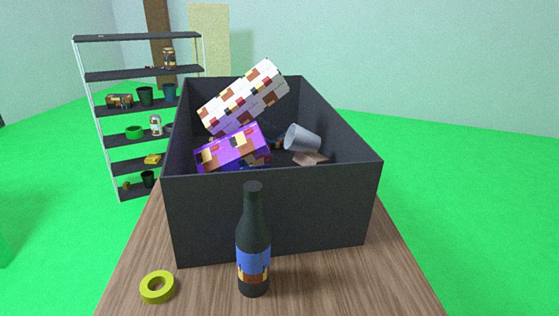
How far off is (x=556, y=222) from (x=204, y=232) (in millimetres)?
2289

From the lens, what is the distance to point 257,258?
1.651 feet

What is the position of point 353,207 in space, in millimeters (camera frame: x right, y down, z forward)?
(150, 101, 612)

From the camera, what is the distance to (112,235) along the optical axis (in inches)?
65.20

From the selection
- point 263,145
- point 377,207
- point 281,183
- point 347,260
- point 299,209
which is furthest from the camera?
point 377,207

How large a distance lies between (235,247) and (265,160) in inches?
13.05

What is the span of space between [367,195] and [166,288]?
415mm

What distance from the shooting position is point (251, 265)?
1.674ft

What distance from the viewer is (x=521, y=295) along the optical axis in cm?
141.9

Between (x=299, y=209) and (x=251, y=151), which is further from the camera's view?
(x=251, y=151)

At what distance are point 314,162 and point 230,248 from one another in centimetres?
28.5

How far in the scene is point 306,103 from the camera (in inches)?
40.50

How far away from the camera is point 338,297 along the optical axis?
1.847 feet

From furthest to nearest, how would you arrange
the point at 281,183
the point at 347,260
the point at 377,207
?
1. the point at 377,207
2. the point at 347,260
3. the point at 281,183

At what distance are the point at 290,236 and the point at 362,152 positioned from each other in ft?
0.764

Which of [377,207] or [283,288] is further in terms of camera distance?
[377,207]

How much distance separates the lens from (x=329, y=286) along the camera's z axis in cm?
58.3

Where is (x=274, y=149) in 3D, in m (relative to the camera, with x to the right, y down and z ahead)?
(-0.017, -0.028, 1.041)

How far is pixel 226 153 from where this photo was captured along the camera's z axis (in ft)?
2.363

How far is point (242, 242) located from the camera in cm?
49.0

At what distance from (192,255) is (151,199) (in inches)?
10.65

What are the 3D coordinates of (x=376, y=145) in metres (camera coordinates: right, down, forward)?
(0.860, -0.109, 2.696)
